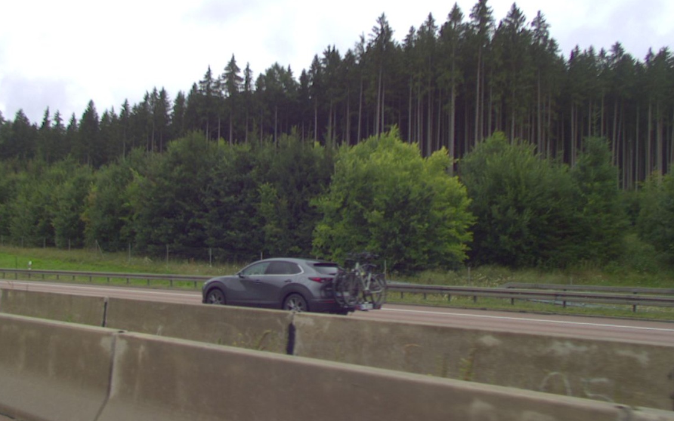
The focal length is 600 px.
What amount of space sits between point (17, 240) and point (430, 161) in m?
54.0

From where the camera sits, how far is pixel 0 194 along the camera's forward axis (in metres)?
75.3

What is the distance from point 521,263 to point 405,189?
412 inches

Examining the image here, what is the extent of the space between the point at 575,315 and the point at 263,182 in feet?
109

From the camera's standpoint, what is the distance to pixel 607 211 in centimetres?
4560

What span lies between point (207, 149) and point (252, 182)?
8309 mm

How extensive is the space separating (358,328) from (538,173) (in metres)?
34.7

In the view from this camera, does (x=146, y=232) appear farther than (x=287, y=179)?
Yes

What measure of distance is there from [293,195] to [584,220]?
20728mm

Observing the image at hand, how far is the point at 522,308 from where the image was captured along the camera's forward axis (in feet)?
67.9

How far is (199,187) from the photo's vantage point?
50250mm

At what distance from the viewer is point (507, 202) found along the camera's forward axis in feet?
140

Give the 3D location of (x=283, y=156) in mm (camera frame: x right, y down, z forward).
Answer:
(-4675, -4444, 50752)

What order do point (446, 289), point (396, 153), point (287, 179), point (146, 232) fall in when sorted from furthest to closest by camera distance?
point (146, 232), point (287, 179), point (396, 153), point (446, 289)

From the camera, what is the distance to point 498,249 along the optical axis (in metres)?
42.7

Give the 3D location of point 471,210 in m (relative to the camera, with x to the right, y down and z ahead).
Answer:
(9.61, 0.07, 44.49)

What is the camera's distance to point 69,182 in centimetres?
7253

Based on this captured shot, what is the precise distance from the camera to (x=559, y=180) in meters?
46.3

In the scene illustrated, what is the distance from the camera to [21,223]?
2640 inches

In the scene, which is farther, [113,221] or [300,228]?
[113,221]

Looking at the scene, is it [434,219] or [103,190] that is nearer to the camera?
[434,219]

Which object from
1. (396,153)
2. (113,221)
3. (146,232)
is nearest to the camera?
(396,153)

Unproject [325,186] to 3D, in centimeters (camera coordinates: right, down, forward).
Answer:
(-93, -180, 4643)
